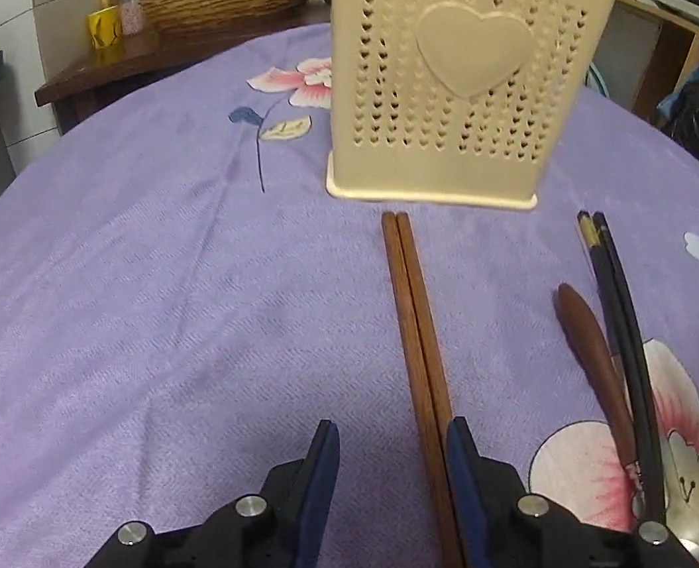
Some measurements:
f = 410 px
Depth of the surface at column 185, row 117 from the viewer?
around 31.8 centimeters
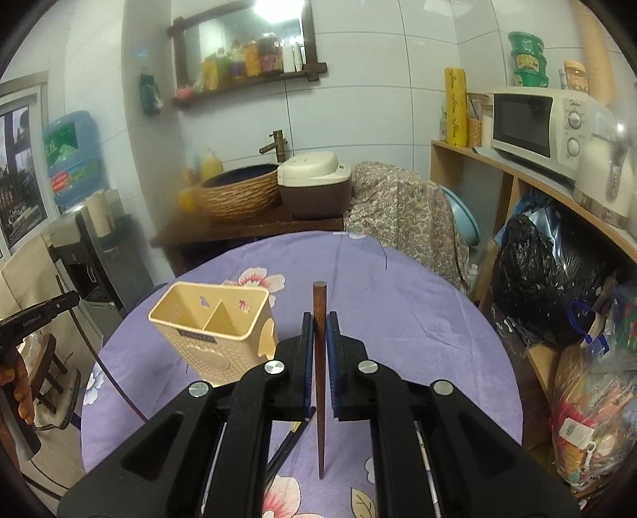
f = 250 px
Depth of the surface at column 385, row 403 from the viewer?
around 5.8 centimeters
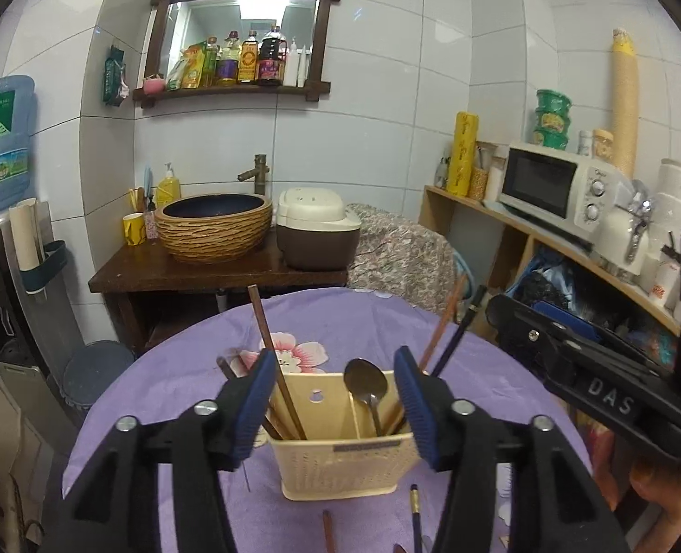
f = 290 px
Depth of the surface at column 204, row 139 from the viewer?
around 92.1 centimeters
